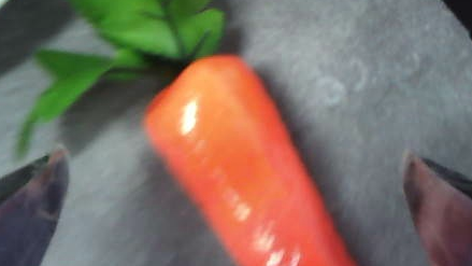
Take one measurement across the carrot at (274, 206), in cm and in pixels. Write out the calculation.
True size ≈ 3.4 cm
Edge pixels: (220, 240), (313, 182)
Size in the image = √((313 − 220)² + (240 − 182)²) = 110 px
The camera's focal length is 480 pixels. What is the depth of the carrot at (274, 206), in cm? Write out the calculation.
Distance from the camera = focal length × true size / size in the image = 480 × 3.4 / 110 = 14.8 cm
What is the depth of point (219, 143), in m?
0.144
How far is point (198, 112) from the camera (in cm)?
14.4
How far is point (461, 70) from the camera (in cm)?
19.7
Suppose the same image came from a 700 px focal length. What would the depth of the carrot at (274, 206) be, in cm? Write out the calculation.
Distance from the camera = focal length × true size / size in the image = 700 × 3.4 / 110 = 21.6 cm
